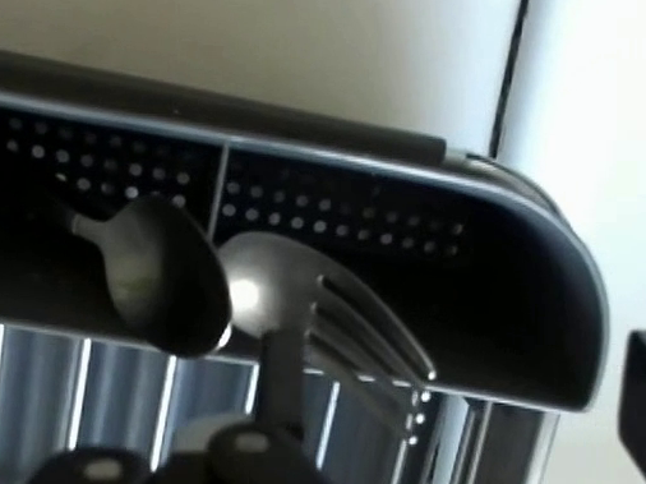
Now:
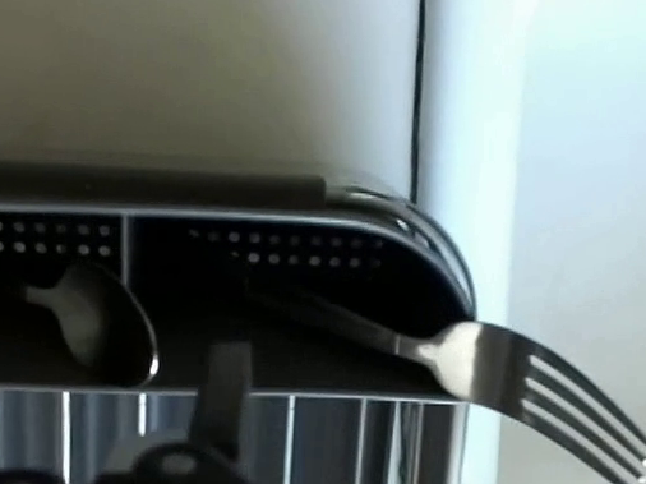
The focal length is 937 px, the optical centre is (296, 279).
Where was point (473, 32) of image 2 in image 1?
[581, 12]
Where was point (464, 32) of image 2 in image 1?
[571, 11]
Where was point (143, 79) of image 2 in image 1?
[212, 14]
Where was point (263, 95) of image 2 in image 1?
[341, 50]
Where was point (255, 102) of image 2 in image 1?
[331, 57]
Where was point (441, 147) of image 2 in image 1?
[526, 134]
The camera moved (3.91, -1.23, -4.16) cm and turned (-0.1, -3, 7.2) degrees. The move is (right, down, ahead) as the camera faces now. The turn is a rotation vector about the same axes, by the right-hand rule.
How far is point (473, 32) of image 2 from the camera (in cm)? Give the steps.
Match in image 1: (581, 12)
Lens distortion: small
Corrected for the turn = (581, 12) rotated by (0.1, 3, -7.2) degrees = (599, -32)
Parallax in x = 599 − 473 = 126 px
Pixels from centre = 599 − 296 = 303 px
Depth = (focal length × move right − pixels from centre × move ahead) / parallax = (937 × 3.91 − 303 × (-4.16)) / 126 = (3663.67 − (-1260.48)) / 126 = 4924.15 / 126 = 39.1 cm
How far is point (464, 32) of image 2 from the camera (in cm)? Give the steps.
Match in image 1: (571, 11)
Lens distortion: small
Corrected for the turn = (571, 11) rotated by (0.1, 3, -7.2) degrees = (588, -31)
Parallax in x = 588 − 464 = 124 px
Pixels from centre = 588 − 296 = 292 px
Depth = (focal length × move right − pixels from centre × move ahead) / parallax = (937 × 3.91 − 292 × (-4.16)) / 124 = (3663.67 − (-1214.72)) / 124 = 4878.39 / 124 = 39.3 cm
